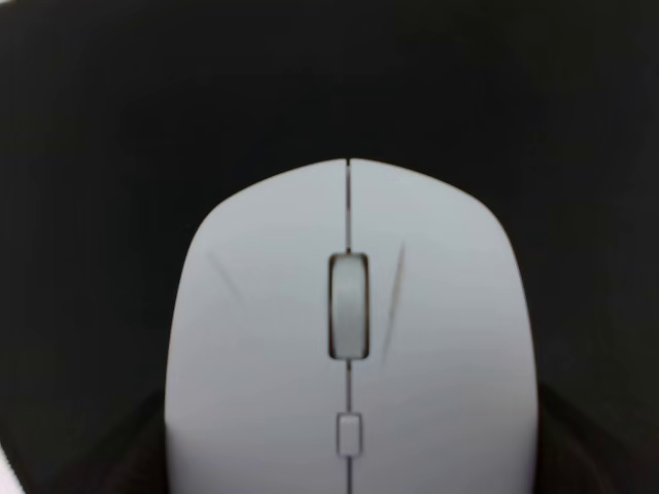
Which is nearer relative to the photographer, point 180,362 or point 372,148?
point 180,362

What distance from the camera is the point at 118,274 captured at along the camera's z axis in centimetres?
15.9

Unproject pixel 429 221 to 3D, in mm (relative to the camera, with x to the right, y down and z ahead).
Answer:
(16, -3, 96)

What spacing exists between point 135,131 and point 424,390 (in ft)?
0.323

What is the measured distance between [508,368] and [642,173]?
102 millimetres

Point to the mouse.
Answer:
(350,339)

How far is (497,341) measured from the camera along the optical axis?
9.1cm

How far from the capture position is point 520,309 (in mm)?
95

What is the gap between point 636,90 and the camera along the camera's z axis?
0.161m

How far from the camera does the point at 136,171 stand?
15.2cm

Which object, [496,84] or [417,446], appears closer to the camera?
[417,446]

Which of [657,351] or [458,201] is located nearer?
[458,201]

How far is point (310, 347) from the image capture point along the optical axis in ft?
0.295

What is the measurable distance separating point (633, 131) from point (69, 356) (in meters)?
0.158

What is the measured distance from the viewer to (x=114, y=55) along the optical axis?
5.82 inches

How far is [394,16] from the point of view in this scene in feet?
0.491

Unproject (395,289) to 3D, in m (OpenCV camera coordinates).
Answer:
(0.010, 0.007, 0.092)

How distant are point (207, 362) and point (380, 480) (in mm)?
29
